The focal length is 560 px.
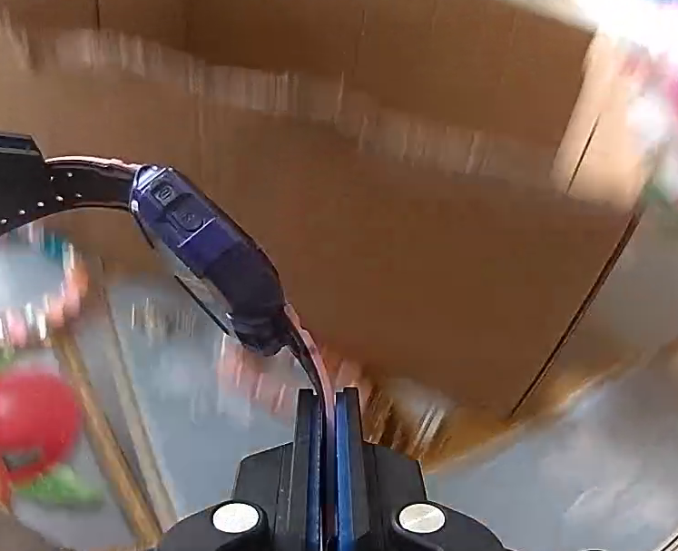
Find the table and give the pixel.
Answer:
(549,483)

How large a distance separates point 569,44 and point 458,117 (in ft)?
0.285

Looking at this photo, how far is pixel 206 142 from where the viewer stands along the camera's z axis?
19.0cm

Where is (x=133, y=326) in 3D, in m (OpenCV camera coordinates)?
(-0.083, 0.021, 0.214)

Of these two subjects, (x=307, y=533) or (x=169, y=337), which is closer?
(x=307, y=533)

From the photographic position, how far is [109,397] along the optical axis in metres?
0.193

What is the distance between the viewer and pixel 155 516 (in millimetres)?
169

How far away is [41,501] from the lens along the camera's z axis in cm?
16.4

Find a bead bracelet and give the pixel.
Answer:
(9,301)

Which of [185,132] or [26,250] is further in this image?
[26,250]

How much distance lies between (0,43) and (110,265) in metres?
0.118

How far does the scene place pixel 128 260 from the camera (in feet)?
0.786

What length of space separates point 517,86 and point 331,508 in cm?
29.6

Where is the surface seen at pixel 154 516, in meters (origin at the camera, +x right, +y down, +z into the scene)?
(-0.062, 0.081, 0.169)

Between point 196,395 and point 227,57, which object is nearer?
point 196,395

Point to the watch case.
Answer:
(212, 257)

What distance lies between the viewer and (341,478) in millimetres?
89

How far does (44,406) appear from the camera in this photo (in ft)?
0.612

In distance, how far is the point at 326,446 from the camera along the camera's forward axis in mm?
103

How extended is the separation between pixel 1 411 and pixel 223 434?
3.50 inches
